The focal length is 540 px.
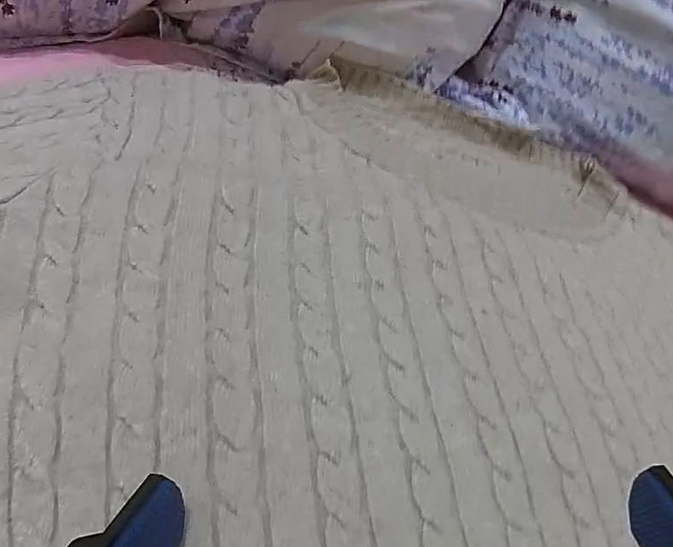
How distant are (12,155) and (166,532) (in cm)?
16.2

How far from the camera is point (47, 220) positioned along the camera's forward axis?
0.539 ft

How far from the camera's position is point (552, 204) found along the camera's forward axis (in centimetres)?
29.1

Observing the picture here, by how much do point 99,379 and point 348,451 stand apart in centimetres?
7.1

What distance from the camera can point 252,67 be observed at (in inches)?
11.74

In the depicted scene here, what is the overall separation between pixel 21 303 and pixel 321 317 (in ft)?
0.31

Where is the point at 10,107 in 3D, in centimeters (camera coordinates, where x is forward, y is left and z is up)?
(21.4, 15.5, 8.0)

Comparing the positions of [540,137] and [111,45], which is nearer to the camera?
[111,45]

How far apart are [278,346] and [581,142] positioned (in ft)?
0.89

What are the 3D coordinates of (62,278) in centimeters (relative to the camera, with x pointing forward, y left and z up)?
(15.0, 8.4, 0.0)

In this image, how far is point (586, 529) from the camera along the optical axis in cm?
14.3

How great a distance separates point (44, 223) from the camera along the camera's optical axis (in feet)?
0.53

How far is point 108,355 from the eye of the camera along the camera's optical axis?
13.9cm

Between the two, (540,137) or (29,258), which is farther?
(540,137)

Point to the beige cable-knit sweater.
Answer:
[340,330]

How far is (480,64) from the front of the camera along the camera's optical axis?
34.7 centimetres

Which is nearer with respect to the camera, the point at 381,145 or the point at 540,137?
the point at 381,145

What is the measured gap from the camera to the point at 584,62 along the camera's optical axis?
0.31 m
